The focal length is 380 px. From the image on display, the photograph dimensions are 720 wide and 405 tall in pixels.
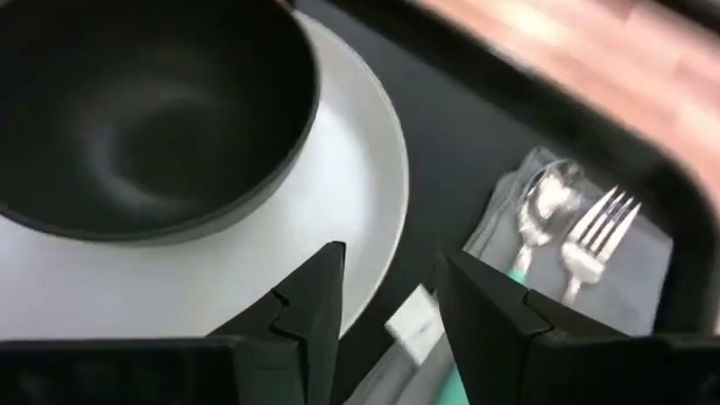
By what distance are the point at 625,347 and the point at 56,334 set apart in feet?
0.744

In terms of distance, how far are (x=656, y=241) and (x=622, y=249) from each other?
2.7 centimetres

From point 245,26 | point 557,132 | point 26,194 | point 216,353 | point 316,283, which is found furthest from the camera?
point 557,132

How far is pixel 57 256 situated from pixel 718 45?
546mm

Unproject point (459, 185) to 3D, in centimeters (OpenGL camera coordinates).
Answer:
(6.7, 1.1, -25.4)

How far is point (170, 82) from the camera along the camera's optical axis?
0.222 metres

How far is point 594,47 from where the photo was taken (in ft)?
1.082

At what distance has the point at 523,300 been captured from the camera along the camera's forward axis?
70 mm

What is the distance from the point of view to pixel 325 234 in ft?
0.728

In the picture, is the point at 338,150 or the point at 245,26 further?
the point at 338,150

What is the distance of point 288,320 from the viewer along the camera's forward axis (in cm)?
6.5

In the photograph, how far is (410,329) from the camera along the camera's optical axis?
0.192m

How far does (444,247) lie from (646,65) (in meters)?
0.268

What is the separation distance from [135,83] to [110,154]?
0.043 meters

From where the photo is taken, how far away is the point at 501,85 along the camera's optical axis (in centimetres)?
28.8

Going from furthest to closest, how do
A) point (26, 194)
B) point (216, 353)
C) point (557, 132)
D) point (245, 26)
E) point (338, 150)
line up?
point (557, 132) > point (338, 150) > point (245, 26) > point (26, 194) > point (216, 353)

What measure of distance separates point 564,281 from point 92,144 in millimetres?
279

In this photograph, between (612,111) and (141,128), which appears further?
(612,111)

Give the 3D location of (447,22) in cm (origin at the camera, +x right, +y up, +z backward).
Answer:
(6.8, 13.8, -28.9)

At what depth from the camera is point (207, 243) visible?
211mm

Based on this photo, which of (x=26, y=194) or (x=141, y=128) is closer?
(x=26, y=194)

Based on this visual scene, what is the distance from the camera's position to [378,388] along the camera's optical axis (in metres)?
0.192

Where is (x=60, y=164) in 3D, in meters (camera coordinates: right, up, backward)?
(-0.143, 0.018, -0.179)
